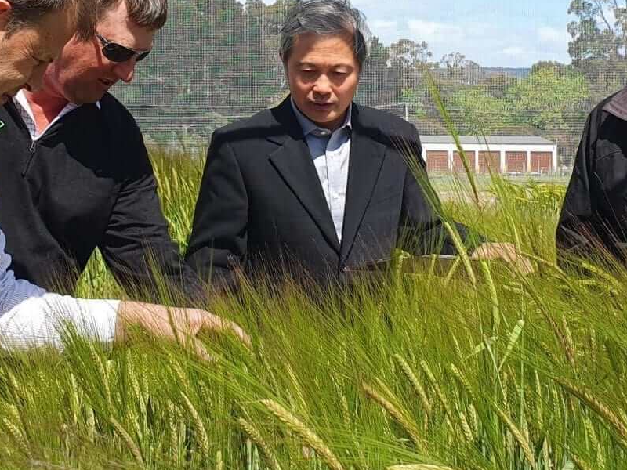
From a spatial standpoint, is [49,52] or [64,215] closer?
[49,52]

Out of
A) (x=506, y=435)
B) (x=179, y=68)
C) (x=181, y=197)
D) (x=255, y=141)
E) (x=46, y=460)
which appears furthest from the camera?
(x=179, y=68)

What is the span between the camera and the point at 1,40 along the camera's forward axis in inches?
60.7

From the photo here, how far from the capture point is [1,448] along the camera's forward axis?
3.48ft

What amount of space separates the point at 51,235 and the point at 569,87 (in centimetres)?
1865

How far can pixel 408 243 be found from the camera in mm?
2827

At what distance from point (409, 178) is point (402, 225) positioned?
0.37 ft

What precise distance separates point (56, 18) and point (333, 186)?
1.42 metres

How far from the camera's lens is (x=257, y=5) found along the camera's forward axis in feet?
60.6

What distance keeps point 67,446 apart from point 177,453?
168 mm

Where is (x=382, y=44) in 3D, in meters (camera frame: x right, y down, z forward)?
(1.04, -2.89, 19.49)

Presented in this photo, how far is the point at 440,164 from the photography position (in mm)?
2833

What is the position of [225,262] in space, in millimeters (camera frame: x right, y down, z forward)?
(-196, 60, 2823)

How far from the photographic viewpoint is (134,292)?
8.05 ft

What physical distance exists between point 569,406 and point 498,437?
0.14m

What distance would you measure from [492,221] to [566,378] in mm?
1067

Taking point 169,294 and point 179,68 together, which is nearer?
point 169,294

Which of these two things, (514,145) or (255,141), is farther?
(514,145)

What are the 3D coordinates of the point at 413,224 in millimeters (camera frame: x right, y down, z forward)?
(224, -23, 2890)

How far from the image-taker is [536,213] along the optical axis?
2.41m

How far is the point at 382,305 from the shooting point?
1.74 metres

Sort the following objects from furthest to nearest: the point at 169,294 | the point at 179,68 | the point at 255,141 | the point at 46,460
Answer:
the point at 179,68 > the point at 255,141 > the point at 169,294 > the point at 46,460

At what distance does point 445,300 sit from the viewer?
1697 millimetres
